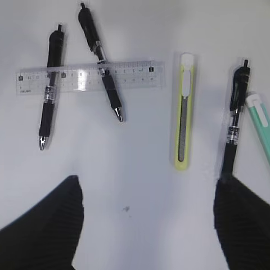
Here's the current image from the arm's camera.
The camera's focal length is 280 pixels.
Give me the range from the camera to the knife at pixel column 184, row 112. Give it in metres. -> 0.299 m
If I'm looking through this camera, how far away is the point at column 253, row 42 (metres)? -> 0.300 m
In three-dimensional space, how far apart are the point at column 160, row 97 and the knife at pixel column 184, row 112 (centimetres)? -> 3.4 cm
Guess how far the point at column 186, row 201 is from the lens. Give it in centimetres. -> 30.2 cm
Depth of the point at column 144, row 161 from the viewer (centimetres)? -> 31.0 cm
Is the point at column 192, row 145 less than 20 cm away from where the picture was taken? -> no
